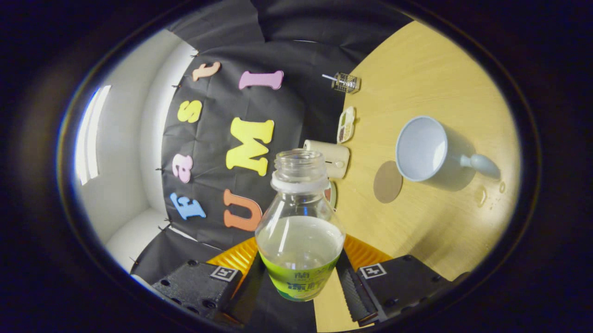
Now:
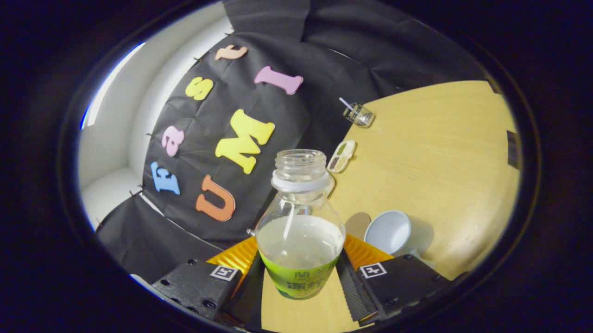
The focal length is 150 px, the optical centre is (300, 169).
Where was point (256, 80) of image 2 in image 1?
[241, 87]
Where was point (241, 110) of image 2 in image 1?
[237, 118]
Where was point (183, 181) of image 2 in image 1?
[205, 203]
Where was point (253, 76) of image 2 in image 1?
[236, 84]
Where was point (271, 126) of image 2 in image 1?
[270, 122]
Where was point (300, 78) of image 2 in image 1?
[280, 72]
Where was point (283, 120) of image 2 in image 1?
[280, 114]
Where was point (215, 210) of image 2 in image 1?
[244, 222]
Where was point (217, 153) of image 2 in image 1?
[229, 165]
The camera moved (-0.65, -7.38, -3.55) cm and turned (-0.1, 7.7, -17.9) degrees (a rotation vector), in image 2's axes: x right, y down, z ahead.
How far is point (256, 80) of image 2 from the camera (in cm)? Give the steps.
In image 1: (241, 87)
Lens distortion: too large to triangulate
Depth by eye ≈ 79.2 cm
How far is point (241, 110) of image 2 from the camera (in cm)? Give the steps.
In image 1: (237, 118)
Lens distortion: too large to triangulate
Depth by eye ≈ 82.8 cm
